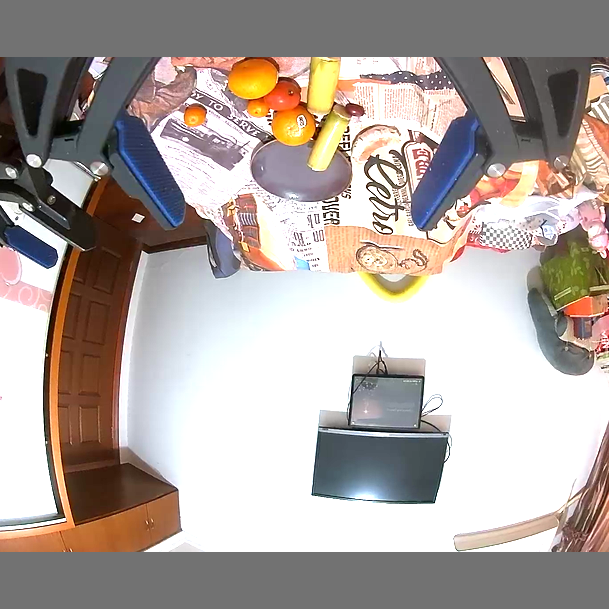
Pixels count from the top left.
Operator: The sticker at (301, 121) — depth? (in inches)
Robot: ~12.7 inches
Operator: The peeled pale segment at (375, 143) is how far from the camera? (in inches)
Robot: ~14.9 inches
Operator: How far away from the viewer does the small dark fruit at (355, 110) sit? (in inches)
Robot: ~12.7 inches
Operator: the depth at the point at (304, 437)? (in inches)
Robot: ~57.7 inches
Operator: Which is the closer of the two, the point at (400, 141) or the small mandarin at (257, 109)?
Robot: The small mandarin at (257, 109)
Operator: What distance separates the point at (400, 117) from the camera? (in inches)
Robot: ~13.0 inches
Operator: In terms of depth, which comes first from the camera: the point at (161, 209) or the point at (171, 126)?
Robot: The point at (161, 209)
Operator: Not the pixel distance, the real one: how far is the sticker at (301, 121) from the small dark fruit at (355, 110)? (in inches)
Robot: ~3.4 inches
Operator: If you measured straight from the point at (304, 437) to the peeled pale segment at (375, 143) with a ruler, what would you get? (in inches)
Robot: ~59.4 inches
